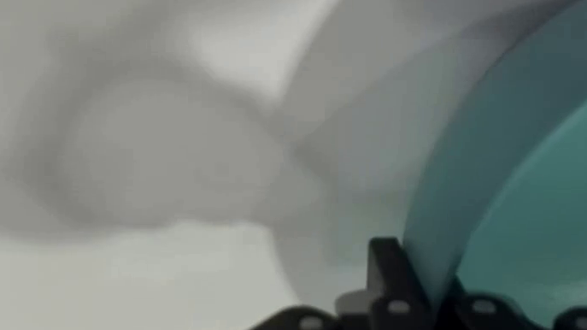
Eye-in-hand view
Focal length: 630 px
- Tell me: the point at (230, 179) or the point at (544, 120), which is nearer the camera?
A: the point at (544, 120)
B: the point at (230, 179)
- A
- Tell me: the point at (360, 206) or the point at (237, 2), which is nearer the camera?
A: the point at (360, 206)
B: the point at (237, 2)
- B
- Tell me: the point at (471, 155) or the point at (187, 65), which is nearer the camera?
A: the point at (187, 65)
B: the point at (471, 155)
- B
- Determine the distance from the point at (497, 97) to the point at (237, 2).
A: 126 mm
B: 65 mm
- B
